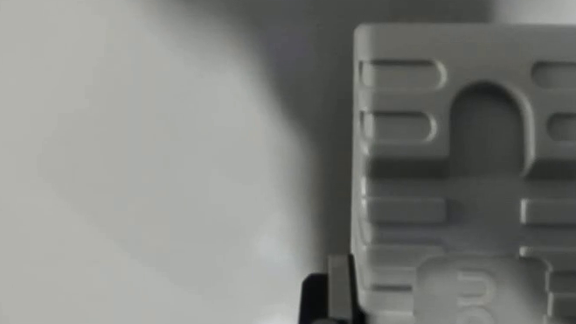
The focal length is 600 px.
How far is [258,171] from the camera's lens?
0.700 ft

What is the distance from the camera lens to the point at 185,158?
0.692 ft

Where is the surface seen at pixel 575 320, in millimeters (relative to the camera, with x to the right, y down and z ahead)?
(67, 37, 132)

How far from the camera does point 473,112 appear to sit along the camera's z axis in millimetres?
130

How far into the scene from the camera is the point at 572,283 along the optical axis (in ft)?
0.428

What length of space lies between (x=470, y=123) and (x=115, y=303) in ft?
0.497

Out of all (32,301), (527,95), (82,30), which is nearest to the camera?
(527,95)

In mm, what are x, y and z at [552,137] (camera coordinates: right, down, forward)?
(58, -6, 127)

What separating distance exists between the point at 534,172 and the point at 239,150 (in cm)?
11.0

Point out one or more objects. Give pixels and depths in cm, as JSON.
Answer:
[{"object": "grey ribbed board eraser", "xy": [487, 210], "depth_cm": 13.0}]

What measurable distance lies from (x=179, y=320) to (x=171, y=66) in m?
0.093

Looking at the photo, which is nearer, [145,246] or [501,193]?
[501,193]

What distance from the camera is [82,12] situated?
0.653ft

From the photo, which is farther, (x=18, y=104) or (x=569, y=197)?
(x=18, y=104)

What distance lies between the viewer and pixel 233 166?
0.213 m

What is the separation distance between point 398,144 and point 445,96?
0.014 metres

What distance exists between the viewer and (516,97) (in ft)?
0.419

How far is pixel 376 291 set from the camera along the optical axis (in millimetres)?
133
